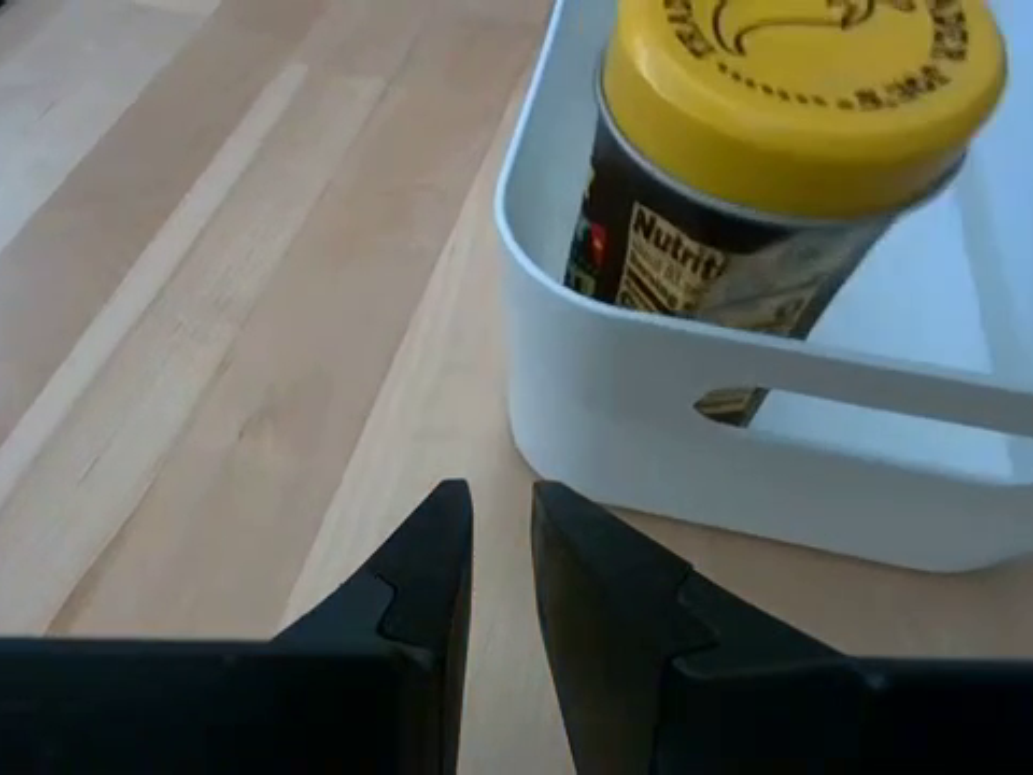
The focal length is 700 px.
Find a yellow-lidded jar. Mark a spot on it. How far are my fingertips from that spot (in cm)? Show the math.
Where the fingertips would meet: at (482, 516), depth: about 11.0 cm
Yellow-lidded jar: at (795, 108), depth: about 8.1 cm
Ahead = object depth - fingertip depth = 8.1 - 11.0 = -2.9 cm
Right of the fingertips: about 3.4 cm
Down from the fingertips: about -5.3 cm
Total distance = sqrt(ahead^2 + right^2 + down^2) = sqrt((-2.9)^2 + 3.4^2 + (-5.3)^2) = 6.9 cm
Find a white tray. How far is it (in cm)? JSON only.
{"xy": [930, 487], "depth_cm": 12.7}
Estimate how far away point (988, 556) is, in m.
0.145
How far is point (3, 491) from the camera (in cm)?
18.4
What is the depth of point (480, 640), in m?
0.159
